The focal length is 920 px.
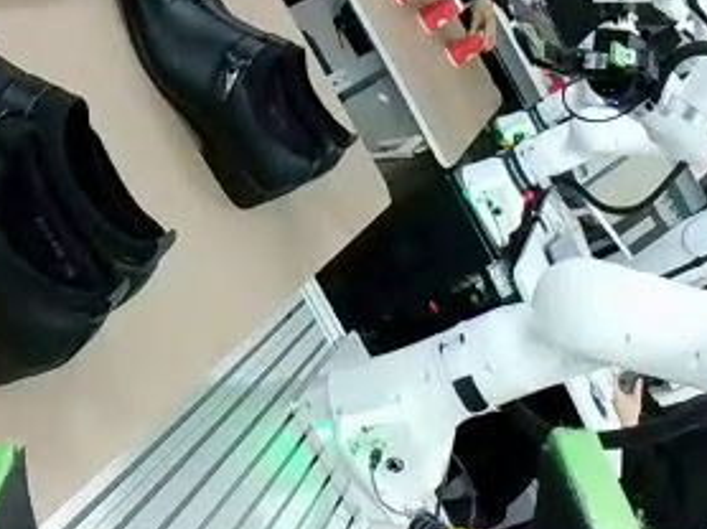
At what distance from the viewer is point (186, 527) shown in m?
0.816

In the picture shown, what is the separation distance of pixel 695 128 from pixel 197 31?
2.307 ft

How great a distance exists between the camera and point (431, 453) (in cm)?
111.4

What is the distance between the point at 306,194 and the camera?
101.2 centimetres

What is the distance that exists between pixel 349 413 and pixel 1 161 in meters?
0.711

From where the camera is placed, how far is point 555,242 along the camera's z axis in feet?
8.834

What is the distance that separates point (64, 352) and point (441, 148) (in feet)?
5.495

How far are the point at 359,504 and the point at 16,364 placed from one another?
0.681 metres

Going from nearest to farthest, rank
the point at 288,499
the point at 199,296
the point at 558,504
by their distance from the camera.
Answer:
1. the point at 558,504
2. the point at 199,296
3. the point at 288,499

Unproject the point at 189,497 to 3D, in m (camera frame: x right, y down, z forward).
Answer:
(-0.151, 0.219, 0.837)

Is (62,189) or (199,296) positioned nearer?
(62,189)

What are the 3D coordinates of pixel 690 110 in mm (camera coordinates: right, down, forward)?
(455, -201, 1174)

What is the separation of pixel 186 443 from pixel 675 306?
0.534 meters

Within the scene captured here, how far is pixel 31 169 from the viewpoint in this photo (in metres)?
0.475

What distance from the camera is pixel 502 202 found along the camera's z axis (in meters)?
2.232

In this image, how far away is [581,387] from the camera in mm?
2218

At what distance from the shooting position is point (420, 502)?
113.4 centimetres

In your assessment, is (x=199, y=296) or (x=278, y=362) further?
(x=278, y=362)

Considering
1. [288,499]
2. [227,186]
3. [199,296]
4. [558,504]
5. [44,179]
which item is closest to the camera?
[558,504]

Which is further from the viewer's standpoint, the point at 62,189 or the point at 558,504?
the point at 62,189

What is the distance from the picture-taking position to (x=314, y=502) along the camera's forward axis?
3.347 feet

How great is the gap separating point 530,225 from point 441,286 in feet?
0.886

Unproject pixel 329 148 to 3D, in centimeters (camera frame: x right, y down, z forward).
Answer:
(-2.3, -11.0, 87.2)
